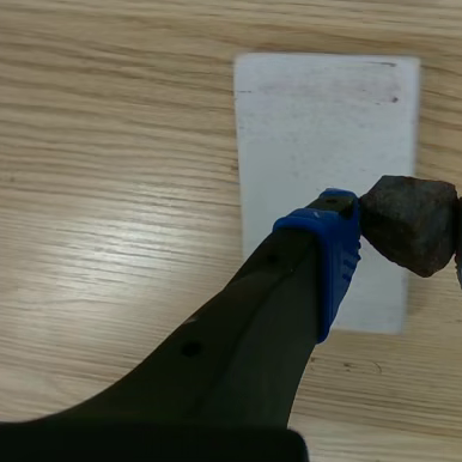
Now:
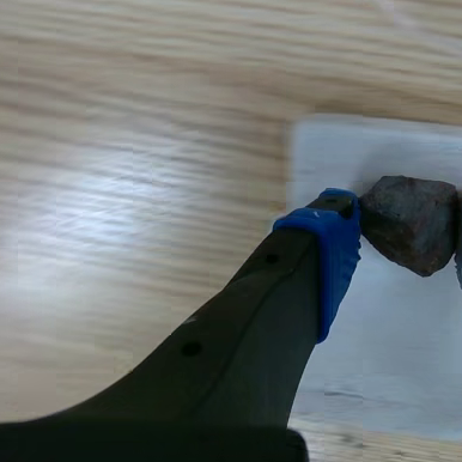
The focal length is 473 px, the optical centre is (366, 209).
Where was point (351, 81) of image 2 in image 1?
[281, 27]
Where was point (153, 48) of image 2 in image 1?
[134, 10]
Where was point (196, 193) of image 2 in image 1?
[167, 129]
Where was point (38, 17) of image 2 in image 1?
out of view
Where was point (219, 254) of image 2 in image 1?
[187, 180]
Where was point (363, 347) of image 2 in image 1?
hidden
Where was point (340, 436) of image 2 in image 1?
hidden
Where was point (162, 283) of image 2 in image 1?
[141, 210]
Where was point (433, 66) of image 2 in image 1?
[340, 10]
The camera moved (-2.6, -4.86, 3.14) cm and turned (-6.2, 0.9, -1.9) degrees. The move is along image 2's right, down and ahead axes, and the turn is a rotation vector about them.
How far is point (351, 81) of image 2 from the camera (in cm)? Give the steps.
Same point in image 1: (281, 27)
Lens distortion: small
With the camera's turn undone = (281, 27) rotated by (6.2, -0.9, 1.9) degrees = (276, -38)
Parallax in y = -38 - 81 = -119 px
Pixels from centre = -38 - 209 = -247 px
Depth = (focal length * move down - pixels from centre * move ahead) / parallax = (473 * (-4.86) - (-247) * 3.14) / (-119) = (-2298.78 - (-775.58)) / (-119) = -1523.2 / (-119) = 12.8 cm
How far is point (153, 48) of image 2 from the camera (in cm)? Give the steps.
Same point in image 1: (134, 10)
Lens distortion: small
With the camera's turn undone = (134, 10) rotated by (6.2, -0.9, 1.9) degrees = (120, -64)
Parallax in y = -64 - 48 = -112 px
Pixels from centre = -64 - 209 = -273 px
Depth = (focal length * move down - pixels from centre * move ahead) / parallax = (473 * (-4.86) - (-273) * 3.14) / (-112) = (-2298.78 - (-857.22)) / (-112) = -1441.56 / (-112) = 12.9 cm
